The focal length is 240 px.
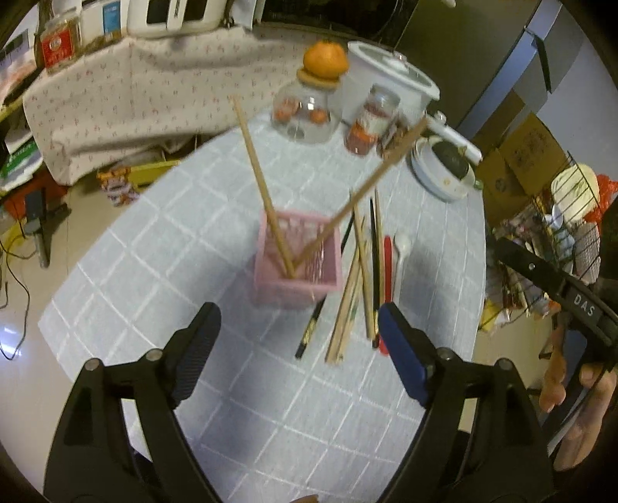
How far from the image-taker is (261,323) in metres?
0.264

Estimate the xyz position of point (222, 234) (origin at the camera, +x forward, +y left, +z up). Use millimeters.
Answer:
(301, 100, 13)

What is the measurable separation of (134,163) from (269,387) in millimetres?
561

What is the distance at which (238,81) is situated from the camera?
485 mm

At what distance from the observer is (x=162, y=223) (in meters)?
0.284

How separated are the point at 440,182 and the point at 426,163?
2.02 inches

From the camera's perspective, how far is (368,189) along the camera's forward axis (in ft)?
0.630

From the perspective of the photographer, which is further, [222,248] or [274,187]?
[274,187]

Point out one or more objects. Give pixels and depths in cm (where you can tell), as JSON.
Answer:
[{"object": "cloth-covered shelf", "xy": [128, 101], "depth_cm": 35.9}, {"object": "white cooker", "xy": [390, 85], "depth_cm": 35.7}, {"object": "pink slatted basket", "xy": [297, 284], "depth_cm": 19.3}, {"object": "squash", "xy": [452, 159], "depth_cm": 39.4}, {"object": "wire rack", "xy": [568, 232]}, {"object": "white spoon", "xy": [402, 246], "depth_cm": 36.7}]

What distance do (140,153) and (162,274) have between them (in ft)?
1.363

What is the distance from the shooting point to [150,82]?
0.362 m

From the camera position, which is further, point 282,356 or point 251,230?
point 251,230

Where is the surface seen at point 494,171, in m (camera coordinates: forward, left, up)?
(0.831, -0.971, 0.358)

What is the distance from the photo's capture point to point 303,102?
366 mm

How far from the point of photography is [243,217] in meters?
0.320

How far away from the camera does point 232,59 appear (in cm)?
41.6

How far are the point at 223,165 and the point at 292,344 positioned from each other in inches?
11.17

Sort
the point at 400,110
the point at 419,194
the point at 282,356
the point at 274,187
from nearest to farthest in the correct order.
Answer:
the point at 282,356, the point at 274,187, the point at 400,110, the point at 419,194
